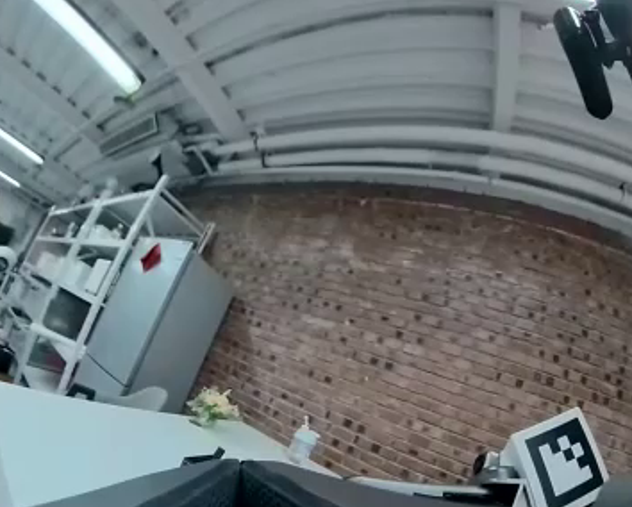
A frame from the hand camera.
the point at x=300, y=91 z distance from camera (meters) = 2.05
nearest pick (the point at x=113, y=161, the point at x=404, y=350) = point at x=404, y=350
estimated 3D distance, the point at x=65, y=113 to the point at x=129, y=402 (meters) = 3.51
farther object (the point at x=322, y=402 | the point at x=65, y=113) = point at x=65, y=113
